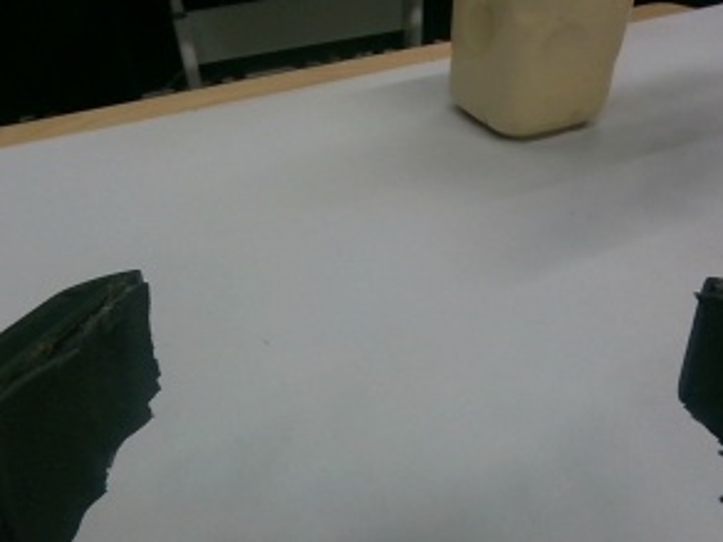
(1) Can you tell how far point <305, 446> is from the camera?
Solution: 17.3 centimetres
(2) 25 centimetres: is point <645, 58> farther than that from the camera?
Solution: yep
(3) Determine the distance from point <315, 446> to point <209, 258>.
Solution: 11.6 centimetres
